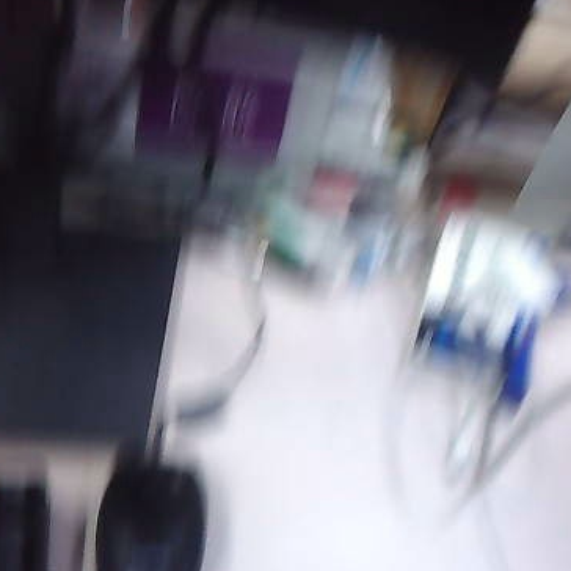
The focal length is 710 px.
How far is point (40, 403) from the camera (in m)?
0.465
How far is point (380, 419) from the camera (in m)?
0.532
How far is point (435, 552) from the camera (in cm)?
47.0
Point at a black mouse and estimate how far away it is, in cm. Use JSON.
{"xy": [152, 513], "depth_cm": 41.0}
